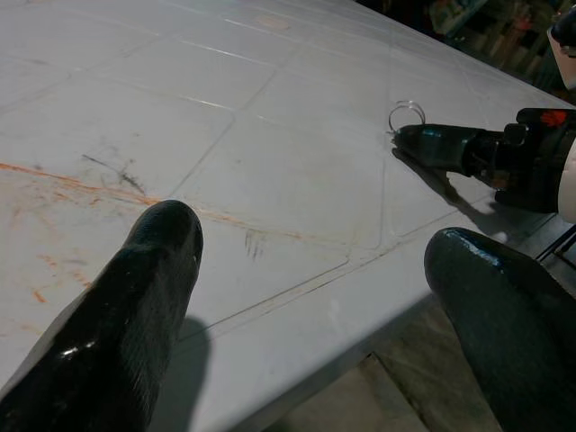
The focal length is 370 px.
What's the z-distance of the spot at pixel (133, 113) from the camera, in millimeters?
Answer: 227 mm
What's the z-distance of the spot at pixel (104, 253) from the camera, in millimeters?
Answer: 147 mm
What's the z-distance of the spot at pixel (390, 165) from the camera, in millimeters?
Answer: 262 mm
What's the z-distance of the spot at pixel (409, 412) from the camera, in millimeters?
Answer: 867 mm
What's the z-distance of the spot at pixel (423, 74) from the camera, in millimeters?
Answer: 466 mm
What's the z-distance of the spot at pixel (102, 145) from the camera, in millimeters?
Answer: 197 mm
